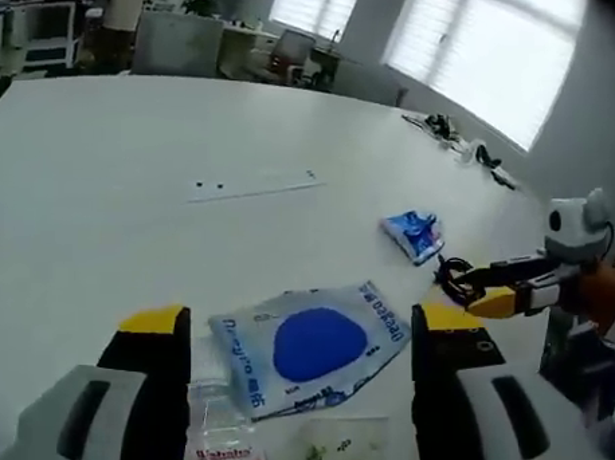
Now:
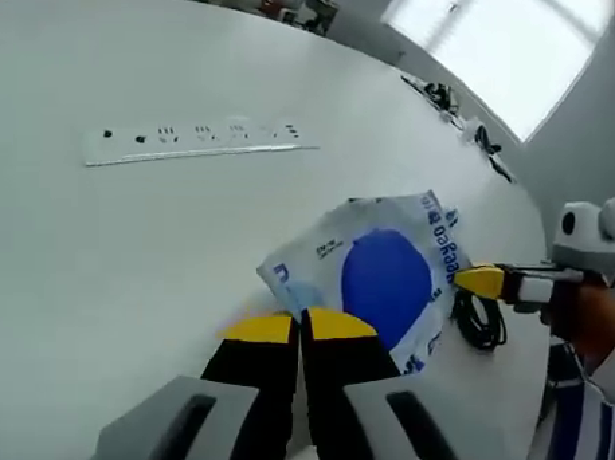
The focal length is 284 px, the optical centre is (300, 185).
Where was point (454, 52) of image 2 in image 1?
[452, 81]
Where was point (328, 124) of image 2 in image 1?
[337, 167]
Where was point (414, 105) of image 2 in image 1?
[414, 140]
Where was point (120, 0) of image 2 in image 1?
[163, 83]
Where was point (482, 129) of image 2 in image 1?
[482, 148]
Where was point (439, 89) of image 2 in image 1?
[439, 119]
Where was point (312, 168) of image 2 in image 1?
[327, 196]
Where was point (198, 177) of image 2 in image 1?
[259, 205]
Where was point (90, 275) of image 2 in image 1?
[209, 254]
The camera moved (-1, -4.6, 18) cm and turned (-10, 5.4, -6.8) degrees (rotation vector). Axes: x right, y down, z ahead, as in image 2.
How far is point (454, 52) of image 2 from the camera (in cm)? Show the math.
In image 1: (452, 81)
Lens distortion: too large to triangulate
Estimated depth ~ 195.1 cm
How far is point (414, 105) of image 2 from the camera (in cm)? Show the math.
In image 1: (414, 140)
Lens distortion: too large to triangulate
Estimated depth ~ 93.0 cm
